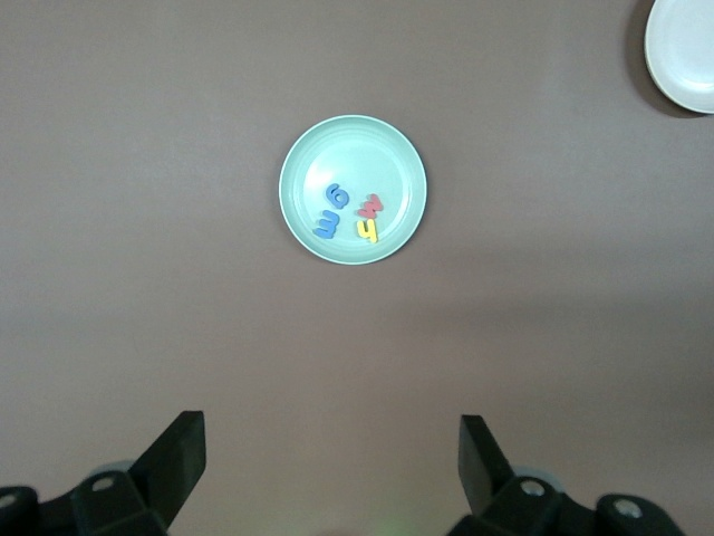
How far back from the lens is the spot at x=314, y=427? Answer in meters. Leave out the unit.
0.667
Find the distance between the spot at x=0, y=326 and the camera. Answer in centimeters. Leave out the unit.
63.8
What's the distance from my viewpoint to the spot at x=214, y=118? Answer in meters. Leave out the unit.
0.589
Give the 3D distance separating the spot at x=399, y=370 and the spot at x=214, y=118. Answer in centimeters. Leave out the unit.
44.5
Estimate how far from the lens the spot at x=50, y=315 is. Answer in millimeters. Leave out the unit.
636
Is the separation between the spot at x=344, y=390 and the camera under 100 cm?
yes
